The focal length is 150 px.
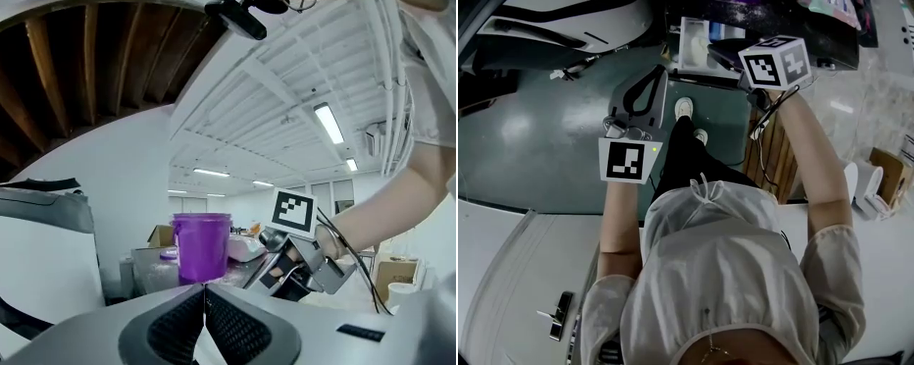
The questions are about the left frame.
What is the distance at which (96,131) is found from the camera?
120.0 cm

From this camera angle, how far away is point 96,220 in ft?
3.643

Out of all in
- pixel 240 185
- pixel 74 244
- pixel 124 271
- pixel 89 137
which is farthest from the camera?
pixel 240 185

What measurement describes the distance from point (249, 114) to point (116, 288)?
313.4 cm

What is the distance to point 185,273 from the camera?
310 millimetres

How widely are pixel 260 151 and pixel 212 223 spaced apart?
3.663 meters

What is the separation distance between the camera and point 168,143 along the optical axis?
1.869 meters

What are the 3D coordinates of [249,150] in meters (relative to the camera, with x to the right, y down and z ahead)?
(0.541, -0.798, 3.741)

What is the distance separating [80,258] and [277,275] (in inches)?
16.78

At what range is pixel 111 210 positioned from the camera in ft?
4.098

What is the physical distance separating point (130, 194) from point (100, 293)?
55.52 inches

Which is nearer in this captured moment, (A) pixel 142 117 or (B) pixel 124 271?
(B) pixel 124 271

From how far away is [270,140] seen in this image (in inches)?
129.60

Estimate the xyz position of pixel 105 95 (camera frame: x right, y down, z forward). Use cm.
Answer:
(-108.1, -87.4, 102.4)

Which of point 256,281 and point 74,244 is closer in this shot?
point 256,281

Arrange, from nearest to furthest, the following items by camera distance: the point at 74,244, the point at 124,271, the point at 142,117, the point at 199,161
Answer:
the point at 74,244 < the point at 124,271 < the point at 142,117 < the point at 199,161

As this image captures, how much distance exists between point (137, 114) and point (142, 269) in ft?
6.081

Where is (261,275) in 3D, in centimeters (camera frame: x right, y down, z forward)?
(5.0, 12.4, 17.6)

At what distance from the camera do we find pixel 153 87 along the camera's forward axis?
1465 mm

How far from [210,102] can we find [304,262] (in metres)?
2.385

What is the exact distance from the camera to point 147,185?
159.2 centimetres

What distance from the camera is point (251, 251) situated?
0.468 metres

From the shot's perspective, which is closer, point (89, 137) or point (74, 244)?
point (74, 244)
